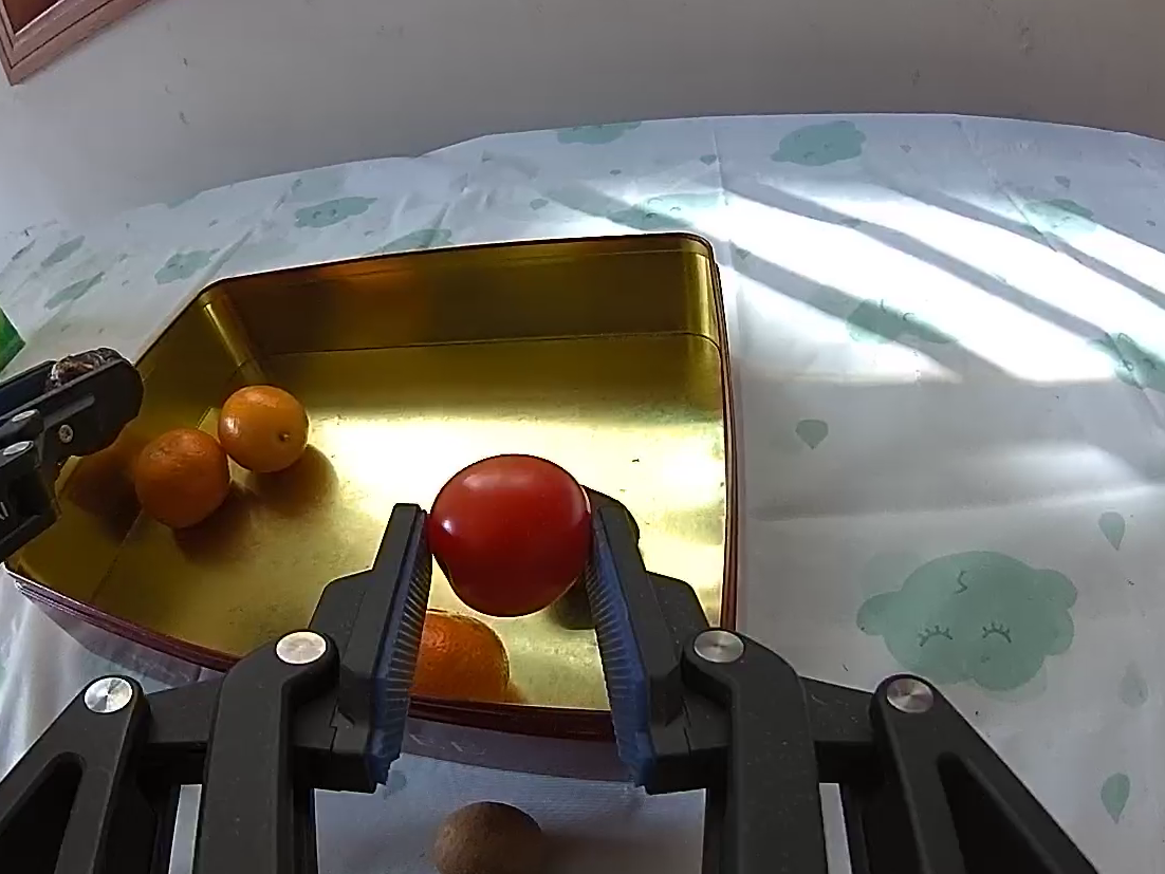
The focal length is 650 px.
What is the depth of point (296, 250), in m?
0.417
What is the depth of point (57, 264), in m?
0.571
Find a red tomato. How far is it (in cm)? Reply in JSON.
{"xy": [507, 524], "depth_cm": 10.9}
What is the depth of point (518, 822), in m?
0.120
